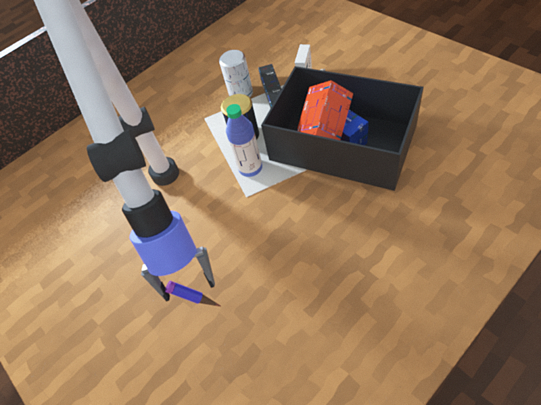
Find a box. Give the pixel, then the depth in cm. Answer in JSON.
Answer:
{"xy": [325, 110], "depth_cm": 90.8}

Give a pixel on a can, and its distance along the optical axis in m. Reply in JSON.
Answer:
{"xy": [236, 73], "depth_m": 1.088}

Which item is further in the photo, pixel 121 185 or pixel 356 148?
pixel 356 148

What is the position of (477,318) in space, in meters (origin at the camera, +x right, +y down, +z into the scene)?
(0.365, 0.205, 0.764)

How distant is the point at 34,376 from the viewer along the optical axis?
82.1 cm

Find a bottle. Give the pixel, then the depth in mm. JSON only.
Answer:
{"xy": [243, 142], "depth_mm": 919}

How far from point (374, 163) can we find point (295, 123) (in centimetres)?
27.8

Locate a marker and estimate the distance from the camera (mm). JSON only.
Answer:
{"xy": [189, 293], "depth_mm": 686}

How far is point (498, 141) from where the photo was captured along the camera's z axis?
0.973m

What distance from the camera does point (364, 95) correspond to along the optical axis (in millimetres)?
1013

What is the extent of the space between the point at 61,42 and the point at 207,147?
563 mm

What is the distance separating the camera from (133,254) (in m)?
0.943

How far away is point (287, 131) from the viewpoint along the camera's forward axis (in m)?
0.920

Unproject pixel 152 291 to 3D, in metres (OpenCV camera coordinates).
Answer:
(-0.242, 0.183, 0.886)

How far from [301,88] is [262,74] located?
5.27 inches

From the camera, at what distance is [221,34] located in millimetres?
1359

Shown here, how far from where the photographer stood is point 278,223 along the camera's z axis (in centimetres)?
93.5

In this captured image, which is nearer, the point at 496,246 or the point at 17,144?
the point at 496,246

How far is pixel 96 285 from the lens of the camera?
913 millimetres

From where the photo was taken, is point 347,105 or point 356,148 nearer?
point 356,148

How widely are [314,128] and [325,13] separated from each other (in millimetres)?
614
